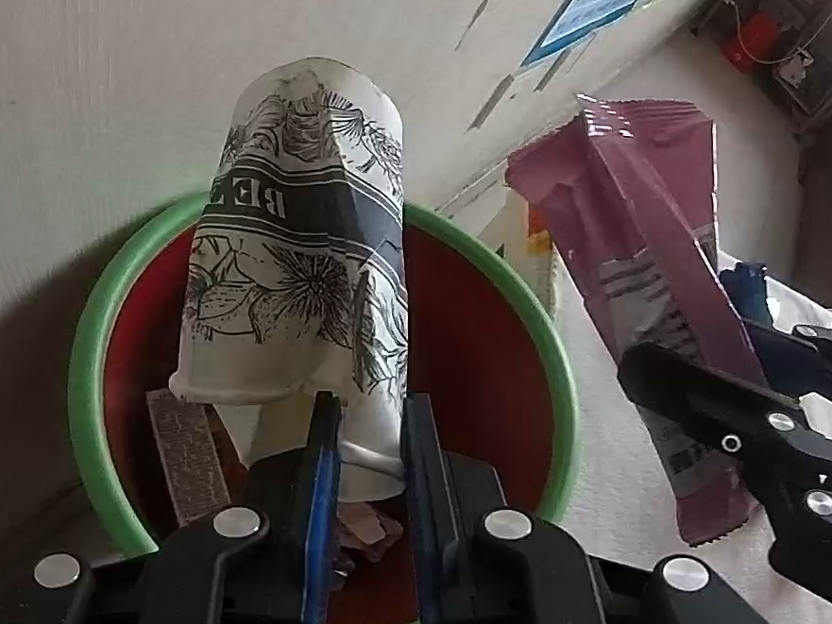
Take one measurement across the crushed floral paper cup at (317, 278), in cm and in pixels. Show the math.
Real size ≈ 4.6 cm
Endpoints: (187, 273), (405, 282)
Size in pixels = √((405 − 187)² + (282 − 273)²) = 218 px
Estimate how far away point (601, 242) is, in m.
0.153
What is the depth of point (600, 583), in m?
0.069
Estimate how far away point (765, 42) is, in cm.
185.0
